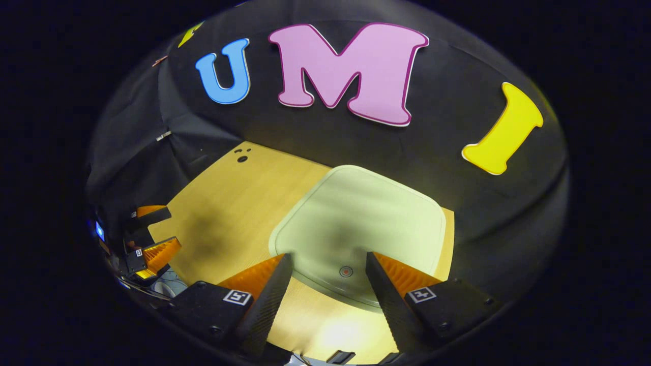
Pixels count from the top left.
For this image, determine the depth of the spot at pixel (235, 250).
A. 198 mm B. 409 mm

B

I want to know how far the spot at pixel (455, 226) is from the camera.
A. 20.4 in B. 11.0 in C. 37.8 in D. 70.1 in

A

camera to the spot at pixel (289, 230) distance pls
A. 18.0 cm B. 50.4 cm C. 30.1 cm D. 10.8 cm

A

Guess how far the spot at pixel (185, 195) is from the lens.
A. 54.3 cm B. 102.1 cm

A

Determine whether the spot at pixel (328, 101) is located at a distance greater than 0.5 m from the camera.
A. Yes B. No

B

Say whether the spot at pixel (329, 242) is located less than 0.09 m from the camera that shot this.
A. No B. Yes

A

